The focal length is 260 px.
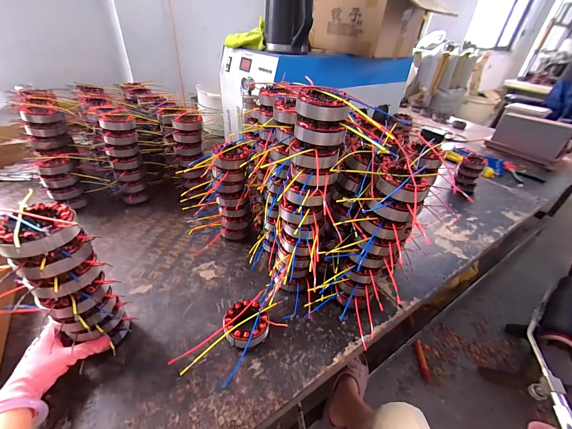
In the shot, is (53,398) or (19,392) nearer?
(19,392)

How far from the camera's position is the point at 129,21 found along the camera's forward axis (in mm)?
1196

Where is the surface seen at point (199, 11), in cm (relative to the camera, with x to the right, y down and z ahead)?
(-44.9, -105.1, 136.7)

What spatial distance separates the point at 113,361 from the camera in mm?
461

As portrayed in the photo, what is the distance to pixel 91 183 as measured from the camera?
0.803 meters

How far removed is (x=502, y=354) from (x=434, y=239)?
0.672 metres

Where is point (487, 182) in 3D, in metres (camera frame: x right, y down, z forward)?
(0.790, -0.125, 1.035)

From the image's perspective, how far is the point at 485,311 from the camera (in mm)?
1151

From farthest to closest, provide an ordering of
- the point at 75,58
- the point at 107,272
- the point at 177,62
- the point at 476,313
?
the point at 75,58
the point at 177,62
the point at 476,313
the point at 107,272

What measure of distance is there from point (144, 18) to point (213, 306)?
136.5cm

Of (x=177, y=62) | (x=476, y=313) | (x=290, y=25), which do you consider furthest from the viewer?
(x=177, y=62)

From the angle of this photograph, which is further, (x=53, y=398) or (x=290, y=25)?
(x=290, y=25)

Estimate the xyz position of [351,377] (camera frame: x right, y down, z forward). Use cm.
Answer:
(18.7, 46.5, 75.4)

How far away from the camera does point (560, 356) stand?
0.775 meters

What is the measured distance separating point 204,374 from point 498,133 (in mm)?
1672

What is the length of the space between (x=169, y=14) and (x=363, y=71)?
97.5 centimetres

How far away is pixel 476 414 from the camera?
893mm

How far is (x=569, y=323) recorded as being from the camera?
79.5cm

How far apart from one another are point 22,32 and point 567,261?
2997 mm

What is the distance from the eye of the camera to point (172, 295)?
58.0cm

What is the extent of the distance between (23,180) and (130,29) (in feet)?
2.688

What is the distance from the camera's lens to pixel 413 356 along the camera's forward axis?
3.345 feet

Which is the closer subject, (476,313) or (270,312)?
(270,312)
